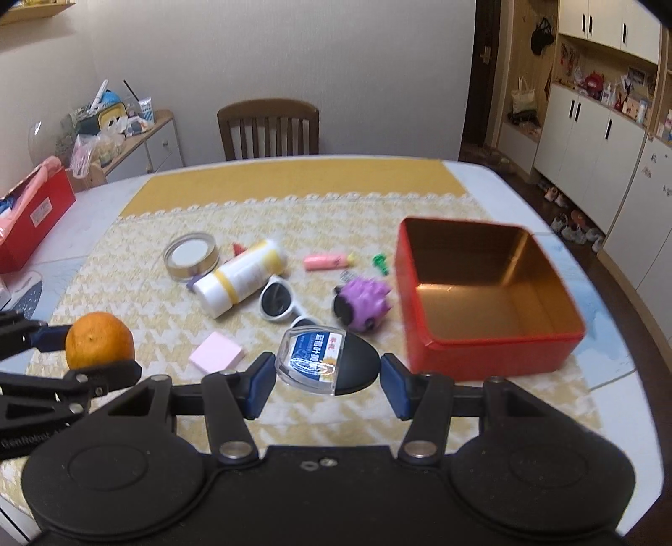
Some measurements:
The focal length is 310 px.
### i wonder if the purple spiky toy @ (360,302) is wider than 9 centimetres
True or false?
False.

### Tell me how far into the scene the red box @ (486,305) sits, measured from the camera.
The z-distance from the camera to the red box @ (486,305) is 34.4 centimetres.

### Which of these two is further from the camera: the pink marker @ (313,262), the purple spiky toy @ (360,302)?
Of the pink marker @ (313,262) and the purple spiky toy @ (360,302), the more remote from the camera is the pink marker.

